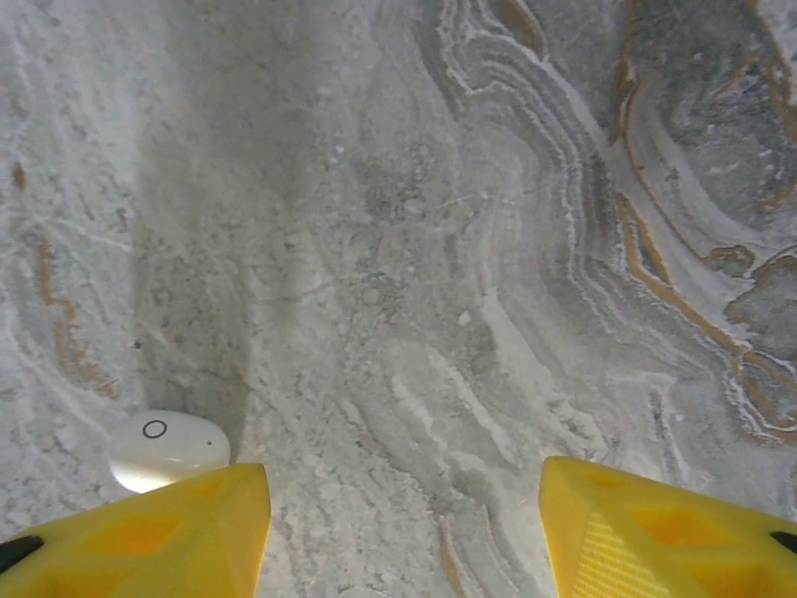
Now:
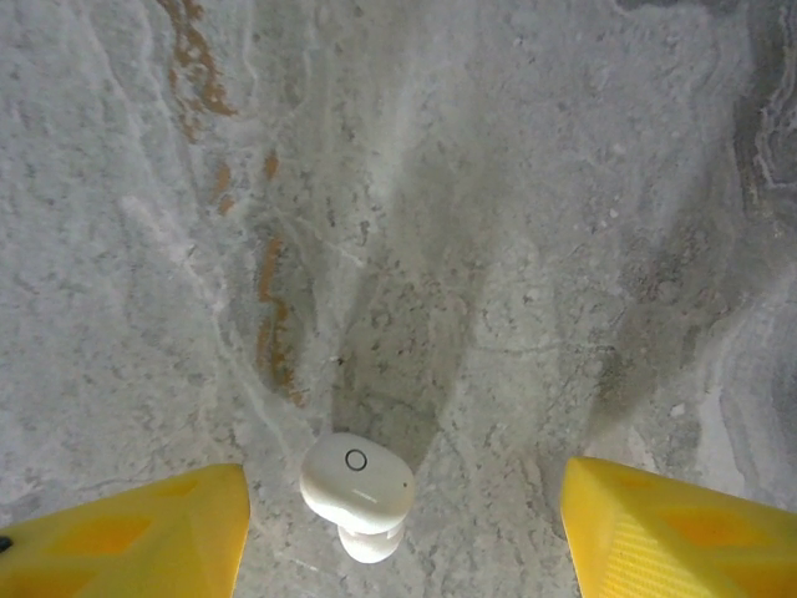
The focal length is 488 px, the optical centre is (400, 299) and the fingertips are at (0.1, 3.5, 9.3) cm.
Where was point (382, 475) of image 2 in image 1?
[184, 437]
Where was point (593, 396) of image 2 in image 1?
[381, 323]
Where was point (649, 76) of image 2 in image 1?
[329, 22]
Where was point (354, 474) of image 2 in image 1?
[153, 441]
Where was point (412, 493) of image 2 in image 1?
[230, 454]
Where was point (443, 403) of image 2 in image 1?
[245, 362]
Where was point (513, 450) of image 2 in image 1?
[325, 394]
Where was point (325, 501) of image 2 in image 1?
[136, 475]
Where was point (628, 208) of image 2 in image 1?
[351, 141]
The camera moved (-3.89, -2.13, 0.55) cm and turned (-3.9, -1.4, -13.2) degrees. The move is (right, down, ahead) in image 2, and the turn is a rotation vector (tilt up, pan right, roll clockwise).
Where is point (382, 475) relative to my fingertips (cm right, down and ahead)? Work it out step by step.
In image 1: (184, 437)
Lens distortion: small
Corrected for the turn = (184, 437) rotated by (3.9, 1.4, 13.2) degrees = (179, 351)
Parallax in x = 179 - 382 = -203 px
Pixels from centre = 179 - 400 = -221 px
Depth = (focal length * move right - pixels from centre * move ahead) / parallax = (488 * (-3.89) - (-221) * 0.55) / (-203) = (-1898.32 - (-121.55)) / (-203) = -1776.77 / (-203) = 8.8 cm
Right of the camera = (x - centre x) * depth / focal length = (382 - 400) * 8.8 / 488 = -0.3 cm
Down from the camera = (y - centre y) * depth / focal length = (475 - 299) * 8.8 / 488 = 3.2 cm
Offset = (right, down, depth) - fingertips = (-0.3, 3.2, 8.8) - (0.1, 3.5, 9.3) = (-0.4, -0.3, -0.5) cm
If I closed now, would that point be between the fingertips? yes
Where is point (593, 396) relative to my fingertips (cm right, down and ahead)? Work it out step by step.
In image 1: (381, 323)
Lens distortion: small
Corrected for the turn = (381, 323) rotated by (3.9, 1.4, 13.2) degrees = (392, 286)
Parallax in x = 392 - 593 = -201 px
Pixels from centre = 392 - 400 = -8 px
Depth = (focal length * move right - pixels from centre * move ahead) / parallax = (488 * (-3.89) - (-8) * 0.55) / (-201) = (-1898.32 - (-4.4)) / (-201) = -1893.92 / (-201) = 9.4 cm
Right of the camera = (x - centre x) * depth / focal length = (593 - 400) * 9.4 / 488 = 3.7 cm
Down from the camera = (y - centre y) * depth / focal length = (396 - 299) * 9.4 / 488 = 1.9 cm
Offset = (right, down, depth) - fingertips = (3.7, 1.9, 9.4) - (0.1, 3.5, 9.3) = (3.6, -1.6, 0.1) cm
If I closed now, would that point be between the fingertips? maybe
